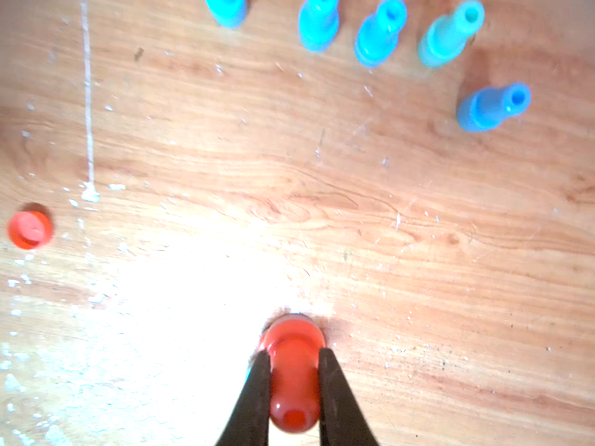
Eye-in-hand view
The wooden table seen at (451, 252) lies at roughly 20.5 centimeters from the camera.
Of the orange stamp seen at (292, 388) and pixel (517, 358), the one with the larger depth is pixel (517, 358).
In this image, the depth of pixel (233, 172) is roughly 19.1 centimeters.
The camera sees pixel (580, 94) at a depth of 19.2 centimeters.
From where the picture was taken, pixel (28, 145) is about 18.4 centimeters away.
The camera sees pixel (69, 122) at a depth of 18.2 centimeters.
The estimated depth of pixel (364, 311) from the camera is 21.0 centimeters.
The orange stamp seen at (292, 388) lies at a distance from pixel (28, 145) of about 24.2 centimeters.
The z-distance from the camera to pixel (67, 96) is 18.0 centimeters.
